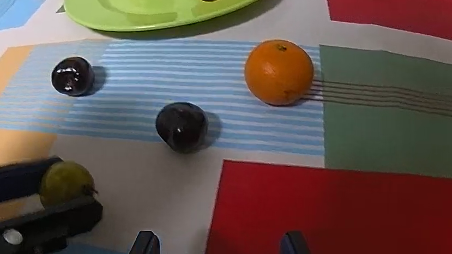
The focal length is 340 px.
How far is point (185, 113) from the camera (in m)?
0.174
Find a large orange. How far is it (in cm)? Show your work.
Position in the image: (279, 71)
Edges: (243, 72), (314, 72)
Size in the image = 314 − 243 = 71 px
True size ≈ 4.1 cm
Depth = focal length × true size ÷ size in the image = 340 × 4.1 ÷ 71 = 19.6 cm
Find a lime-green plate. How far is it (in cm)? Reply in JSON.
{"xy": [116, 8], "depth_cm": 28.2}
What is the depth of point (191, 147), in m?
0.178
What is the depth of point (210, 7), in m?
0.248
